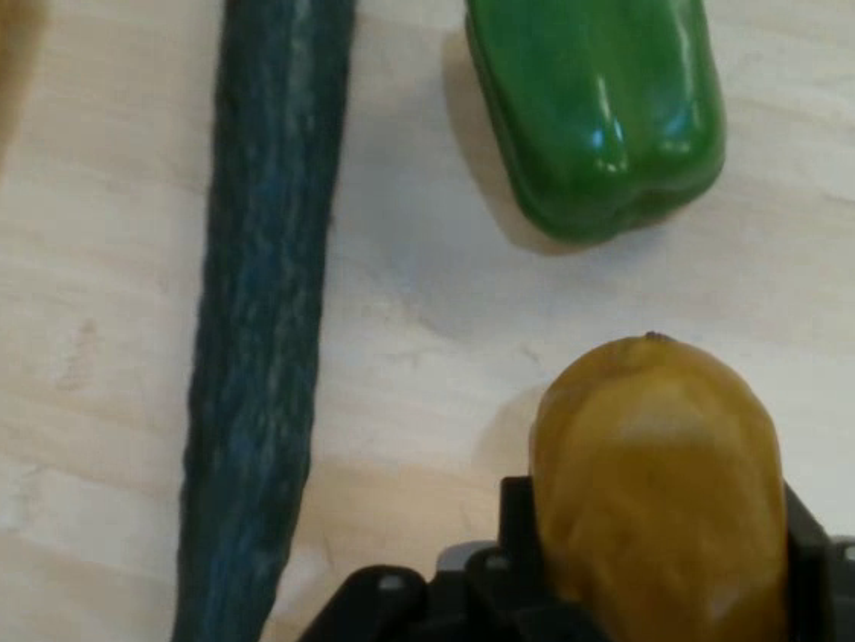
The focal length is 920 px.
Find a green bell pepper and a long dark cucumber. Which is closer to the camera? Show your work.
Green bell pepper: at (599, 109), depth ~ 24.4 cm
Long dark cucumber: at (259, 383), depth ~ 27.4 cm
Compare the depths: 24.4 < 27.4
Answer: green bell pepper
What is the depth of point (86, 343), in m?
0.31
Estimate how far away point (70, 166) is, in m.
0.32
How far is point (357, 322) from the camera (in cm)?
30.4
